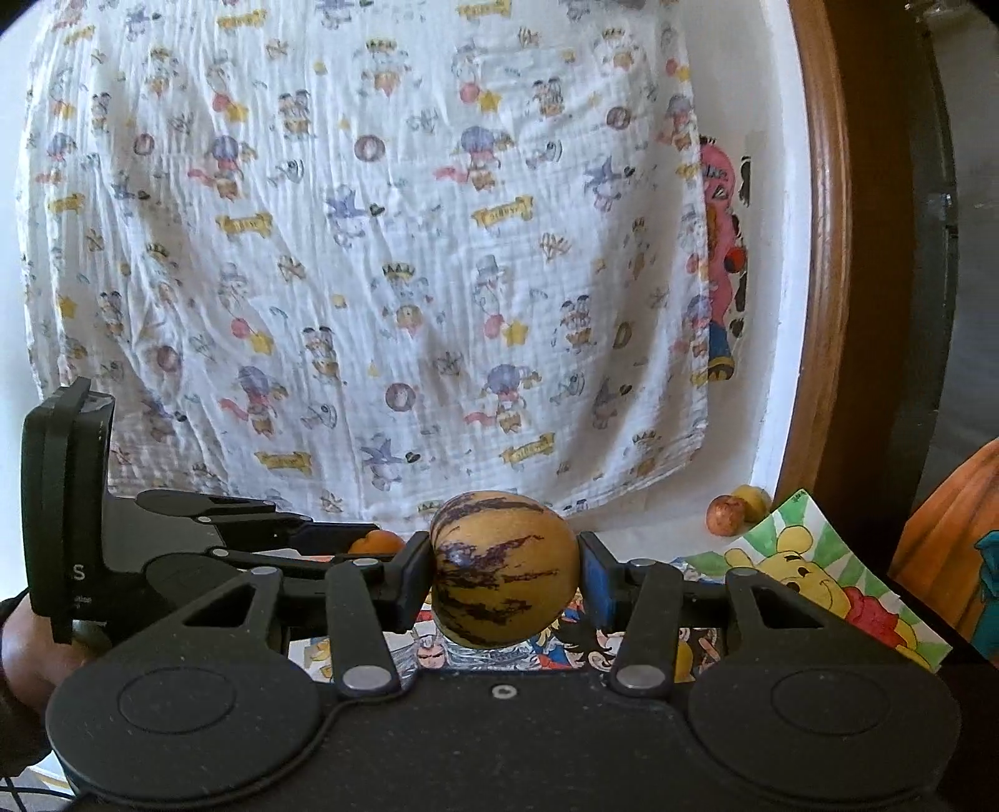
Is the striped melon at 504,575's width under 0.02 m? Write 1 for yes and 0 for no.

0

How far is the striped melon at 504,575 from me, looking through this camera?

117 mm

